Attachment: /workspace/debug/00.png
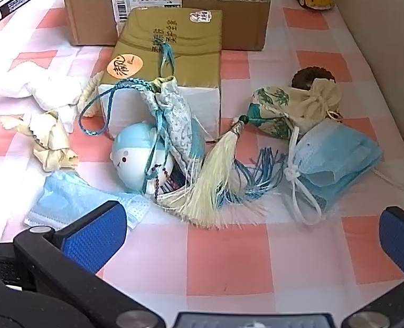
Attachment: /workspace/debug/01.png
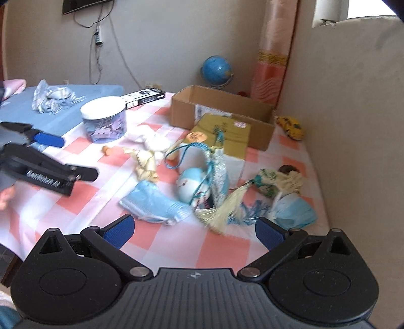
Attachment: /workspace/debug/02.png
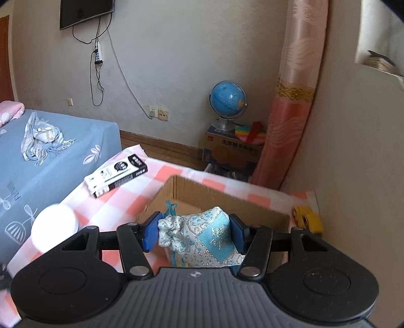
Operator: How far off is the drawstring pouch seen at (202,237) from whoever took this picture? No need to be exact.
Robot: 12 centimeters
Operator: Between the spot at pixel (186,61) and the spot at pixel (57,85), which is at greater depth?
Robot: the spot at pixel (57,85)
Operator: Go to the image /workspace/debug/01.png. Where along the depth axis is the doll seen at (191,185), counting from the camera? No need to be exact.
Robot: 23 centimeters
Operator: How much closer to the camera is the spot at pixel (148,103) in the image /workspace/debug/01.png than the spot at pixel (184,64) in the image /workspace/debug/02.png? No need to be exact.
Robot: 53 centimeters
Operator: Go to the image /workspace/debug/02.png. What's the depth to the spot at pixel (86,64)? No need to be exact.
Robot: 126 centimeters
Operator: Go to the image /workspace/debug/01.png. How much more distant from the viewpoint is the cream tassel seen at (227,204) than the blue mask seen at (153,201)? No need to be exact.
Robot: 3 centimeters
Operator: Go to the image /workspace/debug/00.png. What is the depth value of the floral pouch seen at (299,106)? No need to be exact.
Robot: 33 centimeters
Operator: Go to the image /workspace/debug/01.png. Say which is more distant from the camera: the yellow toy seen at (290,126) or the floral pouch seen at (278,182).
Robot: the yellow toy
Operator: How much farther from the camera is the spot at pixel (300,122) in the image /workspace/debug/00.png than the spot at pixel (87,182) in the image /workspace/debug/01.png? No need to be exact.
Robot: 4 centimeters
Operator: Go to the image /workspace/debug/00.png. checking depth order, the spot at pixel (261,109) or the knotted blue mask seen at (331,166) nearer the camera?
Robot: the knotted blue mask seen at (331,166)
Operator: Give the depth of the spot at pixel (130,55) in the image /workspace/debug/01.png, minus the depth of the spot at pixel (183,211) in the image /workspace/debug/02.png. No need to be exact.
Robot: 91 centimeters
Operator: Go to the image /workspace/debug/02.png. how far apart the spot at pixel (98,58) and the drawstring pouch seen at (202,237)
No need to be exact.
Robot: 164 centimeters
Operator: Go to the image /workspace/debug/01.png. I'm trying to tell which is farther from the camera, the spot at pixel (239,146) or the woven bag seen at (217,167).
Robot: the spot at pixel (239,146)
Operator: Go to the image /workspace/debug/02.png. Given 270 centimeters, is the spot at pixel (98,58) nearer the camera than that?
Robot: yes
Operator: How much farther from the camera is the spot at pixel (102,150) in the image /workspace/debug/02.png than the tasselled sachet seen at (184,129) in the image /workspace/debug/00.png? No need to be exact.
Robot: 55 centimeters
